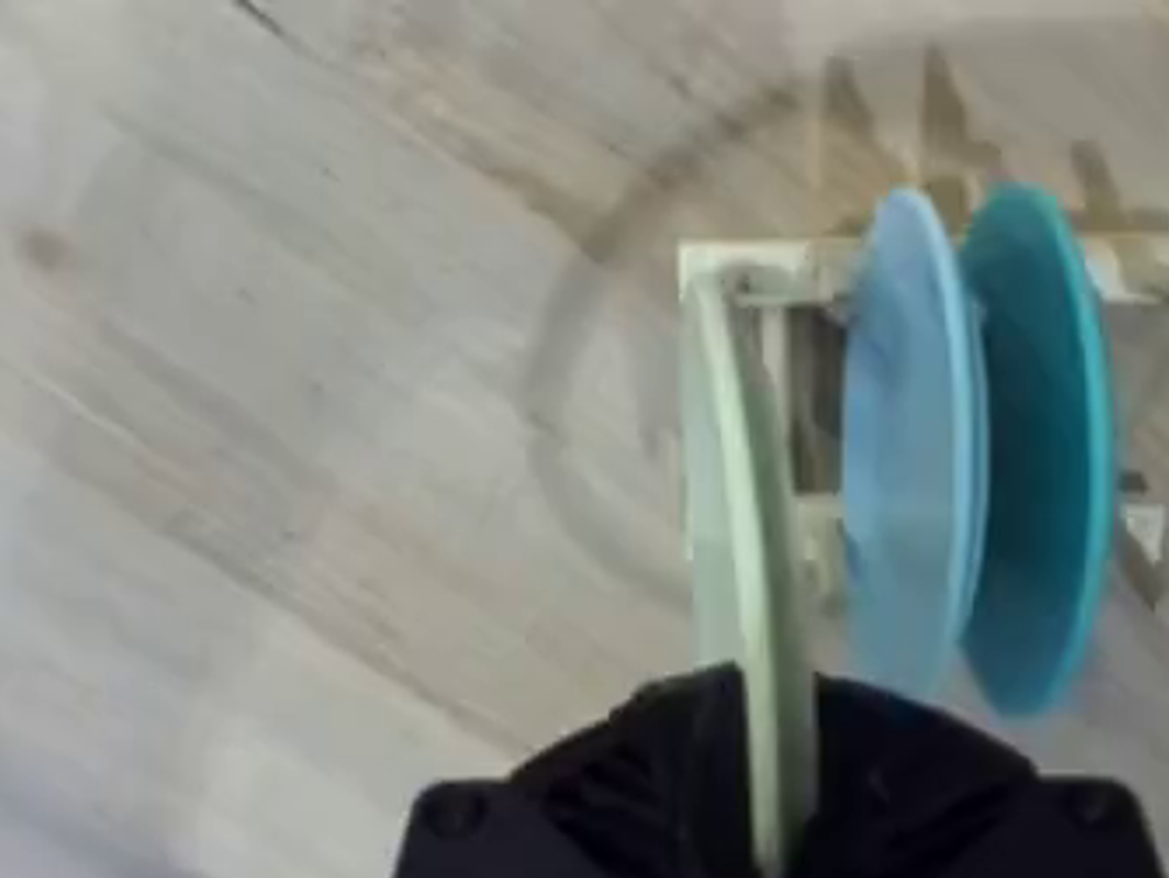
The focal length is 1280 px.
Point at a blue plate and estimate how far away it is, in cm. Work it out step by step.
Pixel: (1048, 540)
Endpoints: (1039, 190), (1044, 711)
Size in the image = sqrt((1044 - 1039)**2 + (711 - 190)**2) = 521 px
Real size ~ 10.2 cm
Depth = focal length * real size / size in the image = 1280 * 10.2 / 521 = 25.1 cm
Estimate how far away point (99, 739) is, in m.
0.387
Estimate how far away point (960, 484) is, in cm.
22.8
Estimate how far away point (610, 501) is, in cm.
35.5
